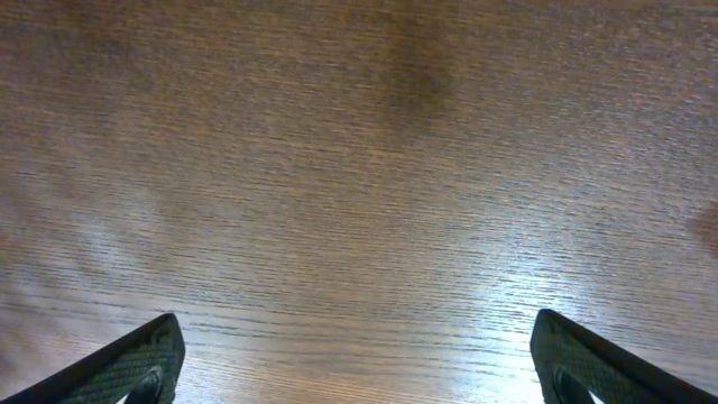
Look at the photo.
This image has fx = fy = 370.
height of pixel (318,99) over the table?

0.0 cm

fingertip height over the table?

5.4 cm

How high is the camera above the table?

12.5 cm

